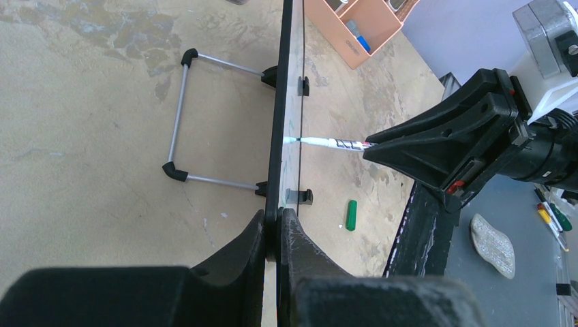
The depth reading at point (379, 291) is 0.034 m.
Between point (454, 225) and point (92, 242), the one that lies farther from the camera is point (454, 225).
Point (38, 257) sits 0.221 m from the camera.
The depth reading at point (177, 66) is 0.334 m.
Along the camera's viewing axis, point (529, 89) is 0.216 m out.
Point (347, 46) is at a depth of 0.499 m.
